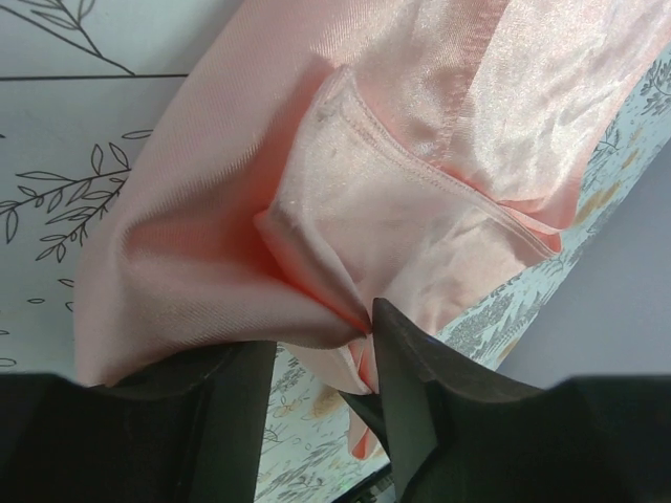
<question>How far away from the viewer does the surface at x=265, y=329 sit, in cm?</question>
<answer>10.9 cm, roughly.</answer>
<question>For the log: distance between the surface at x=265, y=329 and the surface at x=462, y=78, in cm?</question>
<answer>They're about 11.3 cm apart.</answer>
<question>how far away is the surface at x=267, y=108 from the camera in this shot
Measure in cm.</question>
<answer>Somewhere near 10.2 cm.</answer>
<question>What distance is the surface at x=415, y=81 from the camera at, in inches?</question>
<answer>The surface at x=415, y=81 sits about 5.3 in away.</answer>
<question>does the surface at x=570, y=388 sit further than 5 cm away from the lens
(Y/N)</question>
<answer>N.</answer>
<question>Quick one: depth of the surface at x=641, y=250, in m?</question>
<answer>The depth is 0.463 m.</answer>
